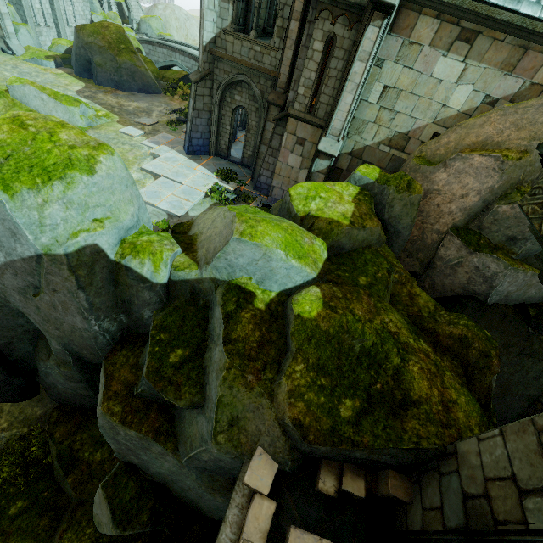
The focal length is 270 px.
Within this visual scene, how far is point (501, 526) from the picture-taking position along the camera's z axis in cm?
261

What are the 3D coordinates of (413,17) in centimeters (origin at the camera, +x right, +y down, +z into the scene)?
(435, -777, 830)

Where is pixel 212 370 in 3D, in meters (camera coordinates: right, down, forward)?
(-0.96, 1.61, 4.43)

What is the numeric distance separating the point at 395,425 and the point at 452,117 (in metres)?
10.5

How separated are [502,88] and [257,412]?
11913 millimetres

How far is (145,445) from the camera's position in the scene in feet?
15.8

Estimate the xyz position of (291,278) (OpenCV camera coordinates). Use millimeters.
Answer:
(388, 140, 5285)

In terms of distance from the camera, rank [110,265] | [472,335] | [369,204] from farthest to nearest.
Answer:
[369,204], [472,335], [110,265]

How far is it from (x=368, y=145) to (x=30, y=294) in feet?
38.0

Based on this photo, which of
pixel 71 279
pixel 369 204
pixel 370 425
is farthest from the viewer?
pixel 369 204

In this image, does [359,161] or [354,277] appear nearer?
[354,277]

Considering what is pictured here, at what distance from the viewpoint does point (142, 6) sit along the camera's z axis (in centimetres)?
7706

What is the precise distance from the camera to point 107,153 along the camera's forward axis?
4.77 meters

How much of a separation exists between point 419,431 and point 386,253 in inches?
182

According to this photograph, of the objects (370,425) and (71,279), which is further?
(71,279)

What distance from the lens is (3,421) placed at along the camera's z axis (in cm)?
846

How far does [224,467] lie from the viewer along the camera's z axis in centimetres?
444

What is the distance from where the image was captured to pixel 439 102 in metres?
9.36

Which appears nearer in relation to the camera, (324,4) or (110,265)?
(110,265)

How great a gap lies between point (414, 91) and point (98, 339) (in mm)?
11992

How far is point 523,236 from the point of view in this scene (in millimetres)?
7375

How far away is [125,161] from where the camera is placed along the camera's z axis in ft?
45.1

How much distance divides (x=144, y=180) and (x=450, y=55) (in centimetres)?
1276
